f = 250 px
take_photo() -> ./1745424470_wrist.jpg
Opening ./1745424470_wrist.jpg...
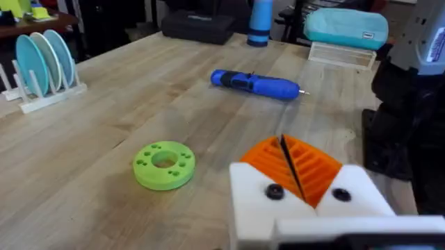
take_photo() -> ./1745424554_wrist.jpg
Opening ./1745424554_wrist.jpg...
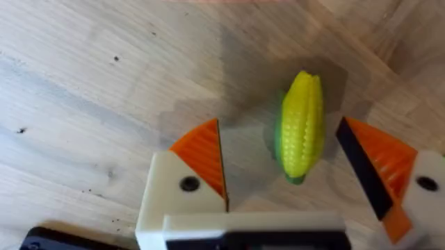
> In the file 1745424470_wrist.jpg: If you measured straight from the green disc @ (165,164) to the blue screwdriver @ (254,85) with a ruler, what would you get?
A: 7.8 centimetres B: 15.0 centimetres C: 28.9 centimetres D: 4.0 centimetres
C
